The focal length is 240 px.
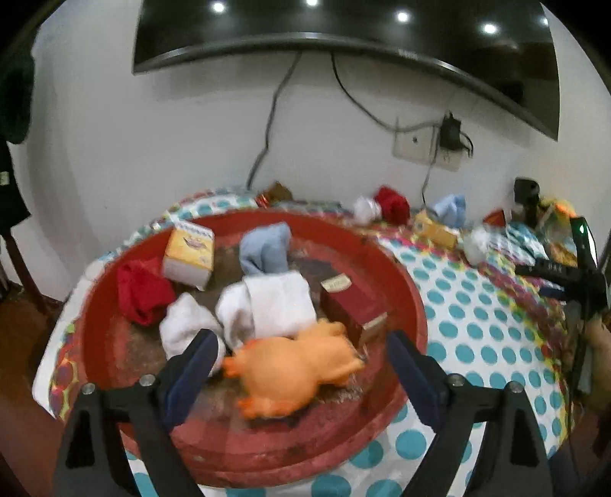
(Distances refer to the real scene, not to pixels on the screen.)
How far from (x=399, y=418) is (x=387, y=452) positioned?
1.16 inches

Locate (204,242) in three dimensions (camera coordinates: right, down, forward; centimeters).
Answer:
(-11.5, -2.6, 26.2)

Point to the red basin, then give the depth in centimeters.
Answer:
[405,283], 20.8 centimeters

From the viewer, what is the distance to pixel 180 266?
215 millimetres

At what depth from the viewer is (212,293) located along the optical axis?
23.7 cm

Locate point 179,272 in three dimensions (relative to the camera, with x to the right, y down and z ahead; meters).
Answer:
(-0.126, 0.009, 0.219)

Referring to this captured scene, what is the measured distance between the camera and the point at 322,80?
344 mm

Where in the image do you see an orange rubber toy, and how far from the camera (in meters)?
[294,371], 0.125 meters

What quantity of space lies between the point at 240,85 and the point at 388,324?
0.472m

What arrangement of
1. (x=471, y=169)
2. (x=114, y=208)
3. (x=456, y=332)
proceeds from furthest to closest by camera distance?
1. (x=114, y=208)
2. (x=471, y=169)
3. (x=456, y=332)

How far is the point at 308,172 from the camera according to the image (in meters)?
0.455

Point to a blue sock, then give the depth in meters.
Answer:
(453, 208), 0.331 meters

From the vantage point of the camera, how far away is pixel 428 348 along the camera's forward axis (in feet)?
0.619

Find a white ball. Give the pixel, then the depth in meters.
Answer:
(365, 208), 0.379 meters

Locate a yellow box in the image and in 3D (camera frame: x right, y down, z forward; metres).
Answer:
(435, 229), at (0.234, -0.059, 0.360)

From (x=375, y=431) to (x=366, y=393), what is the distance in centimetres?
5.7

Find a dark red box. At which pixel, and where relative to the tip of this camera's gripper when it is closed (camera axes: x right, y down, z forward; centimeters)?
(355, 308), offset (4.5, 0.2, 6.0)

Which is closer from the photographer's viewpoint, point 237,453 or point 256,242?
point 237,453

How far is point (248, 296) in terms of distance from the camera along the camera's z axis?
17.5 cm

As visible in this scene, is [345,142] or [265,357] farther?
[345,142]

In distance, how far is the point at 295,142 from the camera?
42.0cm

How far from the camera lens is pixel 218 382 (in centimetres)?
15.5

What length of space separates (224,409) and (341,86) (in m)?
0.500
